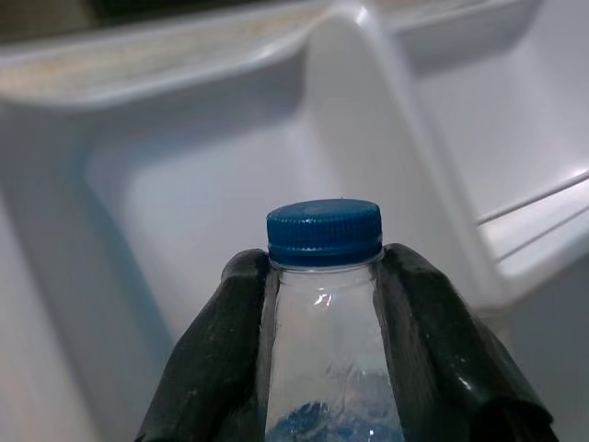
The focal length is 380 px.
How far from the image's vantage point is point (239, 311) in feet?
0.23

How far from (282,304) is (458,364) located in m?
0.04

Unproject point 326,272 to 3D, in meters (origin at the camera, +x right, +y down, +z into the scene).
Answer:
(0.006, 0.012, 0.086)

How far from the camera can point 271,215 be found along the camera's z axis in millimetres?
94

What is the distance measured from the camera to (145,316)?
0.14 meters

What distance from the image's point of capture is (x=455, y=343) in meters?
0.06

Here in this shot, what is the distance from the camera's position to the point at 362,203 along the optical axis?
94mm

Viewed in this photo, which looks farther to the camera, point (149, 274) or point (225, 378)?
point (149, 274)

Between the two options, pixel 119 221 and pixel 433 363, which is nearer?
pixel 433 363

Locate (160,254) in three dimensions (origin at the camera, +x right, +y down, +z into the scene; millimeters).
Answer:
(-55, 14, 151)

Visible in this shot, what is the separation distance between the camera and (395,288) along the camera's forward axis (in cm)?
7.9

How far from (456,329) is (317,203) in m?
0.05

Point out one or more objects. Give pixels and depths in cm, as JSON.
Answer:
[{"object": "blue cap", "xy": [324, 233], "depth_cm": 8.3}]

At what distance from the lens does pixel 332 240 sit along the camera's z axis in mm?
83

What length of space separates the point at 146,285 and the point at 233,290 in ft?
0.28

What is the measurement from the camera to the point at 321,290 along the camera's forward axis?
3.37 inches

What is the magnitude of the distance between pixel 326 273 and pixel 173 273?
8.8cm

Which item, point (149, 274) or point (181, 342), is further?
point (149, 274)
